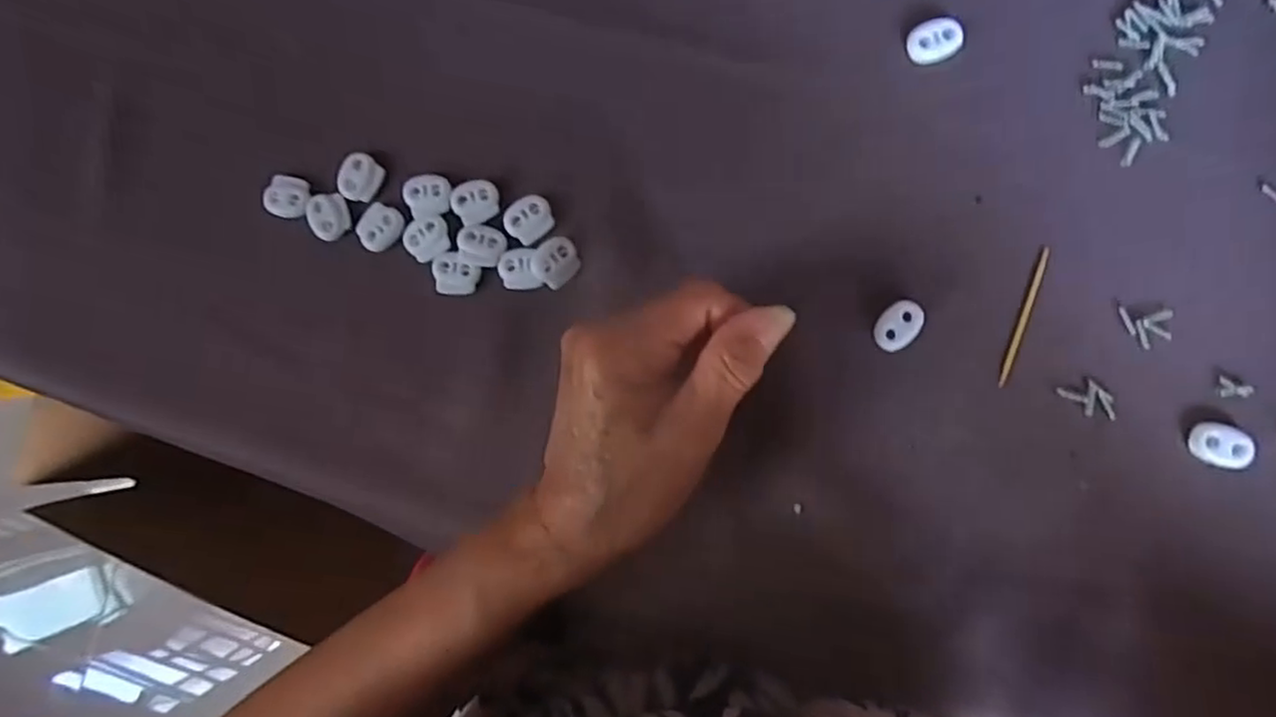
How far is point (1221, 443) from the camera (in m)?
0.269
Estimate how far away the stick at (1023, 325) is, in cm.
28.5
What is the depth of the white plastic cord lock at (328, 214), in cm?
32.0
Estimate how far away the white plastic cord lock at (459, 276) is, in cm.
31.3
